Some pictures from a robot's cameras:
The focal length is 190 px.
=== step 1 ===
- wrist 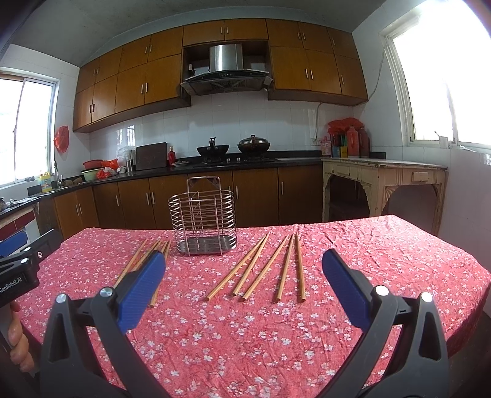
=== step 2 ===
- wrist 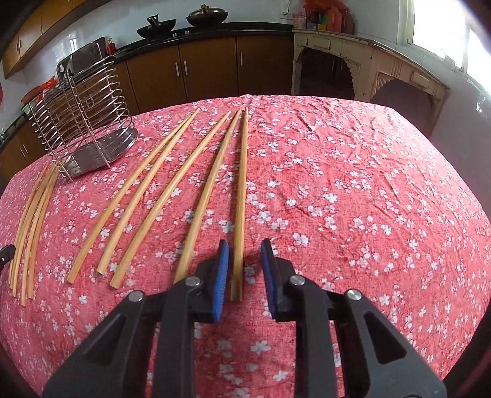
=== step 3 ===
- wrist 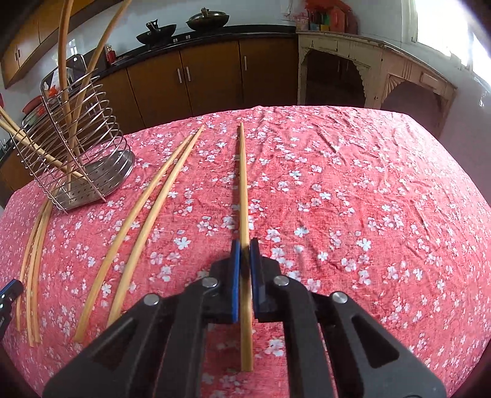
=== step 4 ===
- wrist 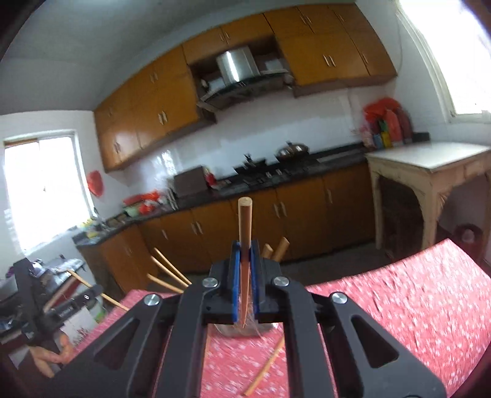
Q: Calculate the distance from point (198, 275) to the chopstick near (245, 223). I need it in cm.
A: 194.3 cm
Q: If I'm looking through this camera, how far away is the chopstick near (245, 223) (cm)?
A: 10.2 cm
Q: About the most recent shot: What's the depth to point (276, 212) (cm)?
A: 147.5 cm
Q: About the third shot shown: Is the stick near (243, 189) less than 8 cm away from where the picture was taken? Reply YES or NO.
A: NO
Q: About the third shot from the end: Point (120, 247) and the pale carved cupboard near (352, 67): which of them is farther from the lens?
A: the pale carved cupboard near (352, 67)
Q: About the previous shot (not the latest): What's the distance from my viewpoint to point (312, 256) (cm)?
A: 12.3 cm
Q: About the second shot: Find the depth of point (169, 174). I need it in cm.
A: 18.1 cm
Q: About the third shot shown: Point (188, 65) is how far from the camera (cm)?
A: 93.8 cm
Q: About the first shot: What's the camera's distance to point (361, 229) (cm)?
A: 48.4 cm
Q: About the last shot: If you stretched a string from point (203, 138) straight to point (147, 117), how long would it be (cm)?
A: 68.4 cm
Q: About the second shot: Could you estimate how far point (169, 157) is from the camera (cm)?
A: 19.9 cm
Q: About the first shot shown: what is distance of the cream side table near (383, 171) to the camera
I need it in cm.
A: 74.0 cm
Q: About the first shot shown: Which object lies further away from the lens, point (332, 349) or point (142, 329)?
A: point (142, 329)
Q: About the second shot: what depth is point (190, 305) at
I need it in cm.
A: 6.6 cm
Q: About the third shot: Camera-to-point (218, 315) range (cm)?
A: 6.5 cm
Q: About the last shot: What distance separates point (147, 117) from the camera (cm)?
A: 168.7 cm
